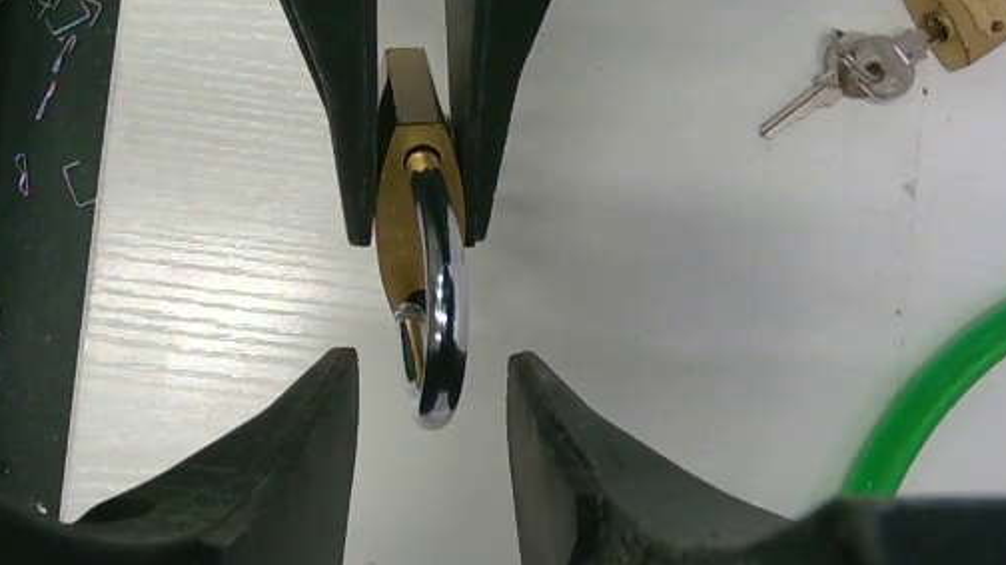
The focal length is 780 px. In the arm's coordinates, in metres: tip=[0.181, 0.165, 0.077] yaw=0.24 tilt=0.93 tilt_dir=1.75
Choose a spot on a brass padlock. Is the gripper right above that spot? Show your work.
Brass padlock: at (971, 0)
Going straight down, the gripper lands at: (430, 372)
Error right in the image ~ 0.162 m
Error up in the image ~ 0.102 m
Image right, in the arm's axes = (cos(yaw), sin(yaw)) = (cos(0.24), sin(0.24)) = (0.971, 0.238)
Image up, in the arm's axes = (-sin(yaw), cos(yaw)) = (-0.238, 0.971)
Move = error right * image right + error up * image up = 0.162 * (0.971, 0.238) + 0.102 * (-0.238, 0.971) = (0.133, 0.138) m
Goal = tip + move = (0.181, 0.165) + (0.133, 0.138) = (0.314, 0.303) m
Distance to move = sqrt(0.133**2 + 0.138**2) = 0.192 m
Lined up (within 0.02 m)? 0.192 >= 0.02, so no
